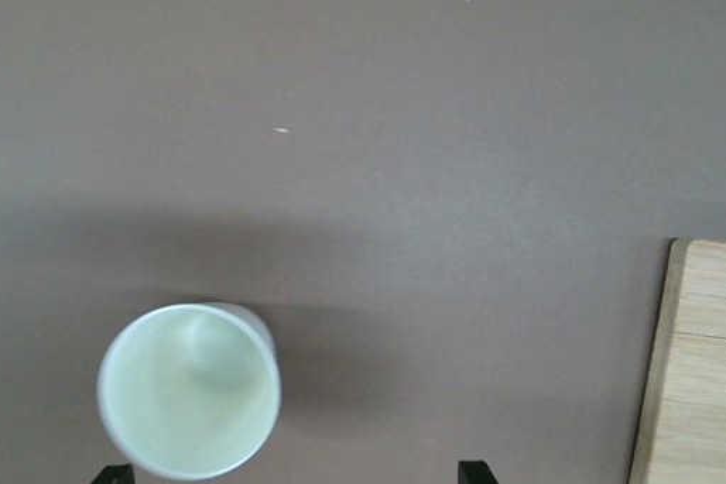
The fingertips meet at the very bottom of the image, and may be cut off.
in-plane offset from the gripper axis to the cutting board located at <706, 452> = 22.2 cm right, 5.7 cm down
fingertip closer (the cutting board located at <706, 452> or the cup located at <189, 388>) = the cup
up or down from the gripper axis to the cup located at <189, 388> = down
